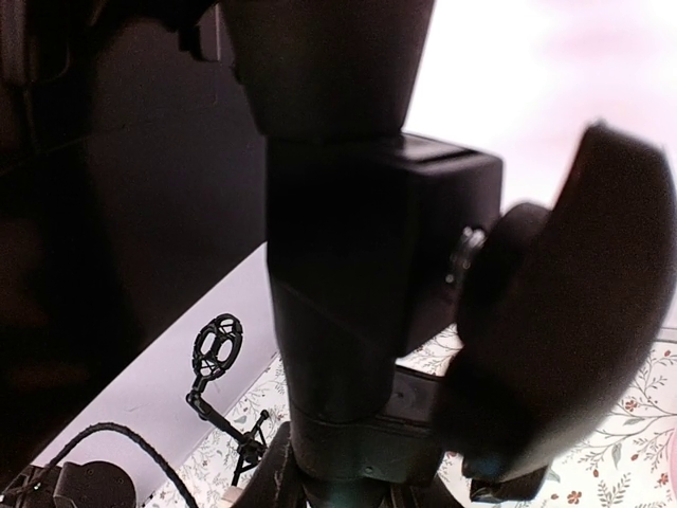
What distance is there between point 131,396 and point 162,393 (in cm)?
6.7

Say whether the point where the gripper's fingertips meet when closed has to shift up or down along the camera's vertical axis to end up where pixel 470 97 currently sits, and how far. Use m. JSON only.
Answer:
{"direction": "up", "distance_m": 0.230}

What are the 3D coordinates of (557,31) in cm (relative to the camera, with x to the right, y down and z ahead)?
(21.0, -21.3, 25.8)

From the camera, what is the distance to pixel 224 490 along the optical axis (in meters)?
0.50

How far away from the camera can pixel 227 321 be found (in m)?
0.48

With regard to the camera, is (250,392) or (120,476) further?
(250,392)

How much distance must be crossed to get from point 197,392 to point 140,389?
0.29 meters

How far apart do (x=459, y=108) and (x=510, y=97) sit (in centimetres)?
6.6

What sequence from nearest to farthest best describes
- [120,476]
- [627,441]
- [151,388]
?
[120,476]
[627,441]
[151,388]

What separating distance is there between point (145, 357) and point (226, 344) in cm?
29.2

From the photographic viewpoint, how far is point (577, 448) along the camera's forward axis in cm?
31.6

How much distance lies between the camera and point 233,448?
1.889 ft

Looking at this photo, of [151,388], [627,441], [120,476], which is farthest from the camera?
[151,388]

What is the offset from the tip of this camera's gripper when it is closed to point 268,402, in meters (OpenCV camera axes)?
(-0.138, 0.233, 0.542)

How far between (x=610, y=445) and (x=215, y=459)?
63.2 cm

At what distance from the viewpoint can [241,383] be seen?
0.76m

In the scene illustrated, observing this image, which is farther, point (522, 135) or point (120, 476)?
point (522, 135)

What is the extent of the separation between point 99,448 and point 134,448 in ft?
0.25

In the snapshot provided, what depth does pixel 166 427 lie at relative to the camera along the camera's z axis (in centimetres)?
63.9

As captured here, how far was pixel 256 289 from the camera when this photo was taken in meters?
0.79

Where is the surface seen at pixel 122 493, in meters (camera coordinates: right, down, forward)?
(-0.173, 0.191, 0.205)

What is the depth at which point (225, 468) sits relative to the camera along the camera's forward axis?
0.54m

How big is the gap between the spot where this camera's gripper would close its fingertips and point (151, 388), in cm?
69.2

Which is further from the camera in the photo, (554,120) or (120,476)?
(554,120)

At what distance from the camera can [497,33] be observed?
30.1 centimetres

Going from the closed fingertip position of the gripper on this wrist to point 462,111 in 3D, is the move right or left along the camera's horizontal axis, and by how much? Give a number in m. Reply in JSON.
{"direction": "right", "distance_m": 0.144}

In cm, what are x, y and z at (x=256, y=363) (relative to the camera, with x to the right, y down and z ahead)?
(-19.2, 25.5, 78.7)
